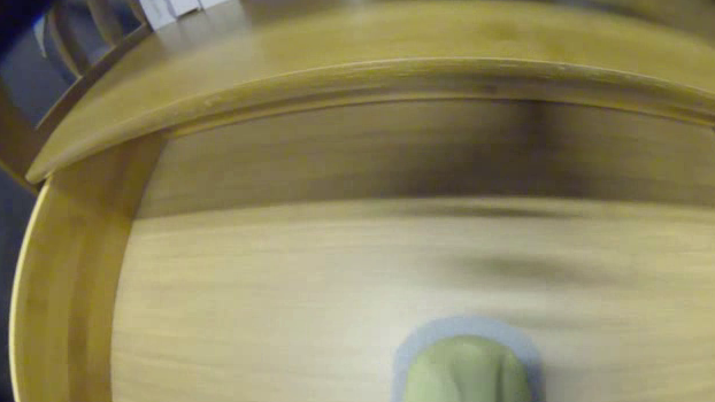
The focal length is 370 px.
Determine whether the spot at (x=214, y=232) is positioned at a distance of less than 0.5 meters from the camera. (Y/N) Y.
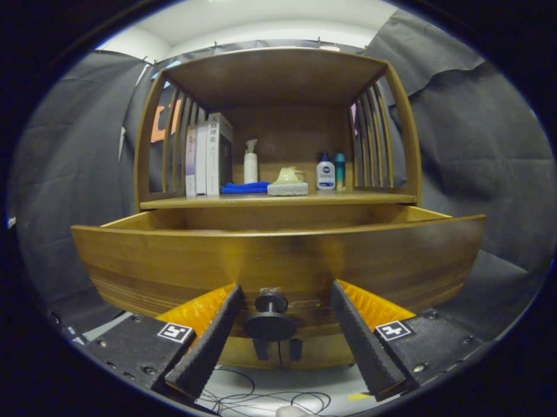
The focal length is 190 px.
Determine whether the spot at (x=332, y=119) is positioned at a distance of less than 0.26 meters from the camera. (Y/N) N.
